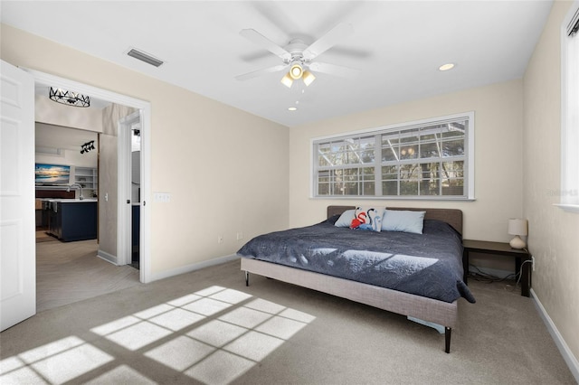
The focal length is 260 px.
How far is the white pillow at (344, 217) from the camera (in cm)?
386.1
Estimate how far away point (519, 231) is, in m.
2.828
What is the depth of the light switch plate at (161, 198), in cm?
322.5
